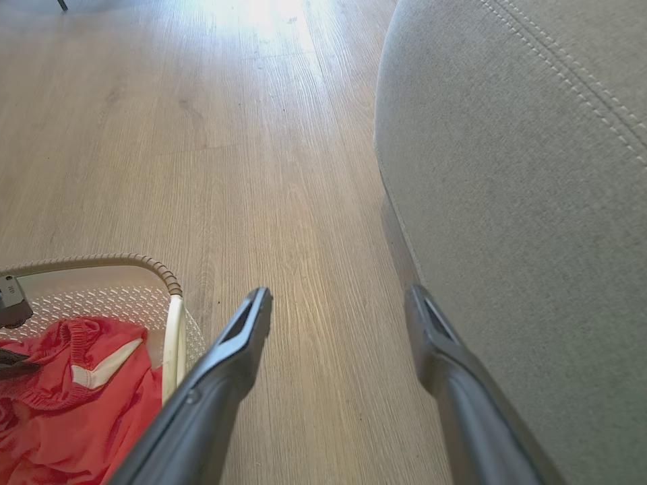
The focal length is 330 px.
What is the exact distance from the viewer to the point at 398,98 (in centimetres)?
31.6

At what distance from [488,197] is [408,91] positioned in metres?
0.145

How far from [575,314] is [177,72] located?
890 mm

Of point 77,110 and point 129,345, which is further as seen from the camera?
point 77,110

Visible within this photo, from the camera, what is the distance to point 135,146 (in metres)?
0.650

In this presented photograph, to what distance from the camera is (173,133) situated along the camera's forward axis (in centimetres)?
66.3

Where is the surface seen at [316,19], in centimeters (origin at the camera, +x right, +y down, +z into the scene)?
(-1.8, -59.3, 87.8)

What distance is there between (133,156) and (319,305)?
1.532 ft

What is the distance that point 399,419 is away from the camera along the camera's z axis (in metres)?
0.371

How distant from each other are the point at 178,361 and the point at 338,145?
466mm

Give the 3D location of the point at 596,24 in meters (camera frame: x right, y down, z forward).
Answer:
(0.127, -0.102, 0.145)

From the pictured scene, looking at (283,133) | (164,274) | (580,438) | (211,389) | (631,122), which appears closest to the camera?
(211,389)

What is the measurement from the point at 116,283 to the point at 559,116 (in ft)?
1.261

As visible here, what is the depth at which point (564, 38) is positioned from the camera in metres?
0.153

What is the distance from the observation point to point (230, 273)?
48.9 cm

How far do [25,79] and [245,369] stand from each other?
1.104 metres

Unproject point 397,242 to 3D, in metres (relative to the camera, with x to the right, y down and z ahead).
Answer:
(0.112, -0.001, 0.495)

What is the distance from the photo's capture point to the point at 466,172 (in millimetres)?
221

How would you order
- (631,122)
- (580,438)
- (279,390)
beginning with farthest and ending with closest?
(279,390)
(580,438)
(631,122)

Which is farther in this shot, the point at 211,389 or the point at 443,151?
the point at 443,151

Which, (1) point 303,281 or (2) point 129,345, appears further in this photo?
(1) point 303,281

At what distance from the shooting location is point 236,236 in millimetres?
522

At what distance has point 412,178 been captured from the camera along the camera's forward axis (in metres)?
0.309
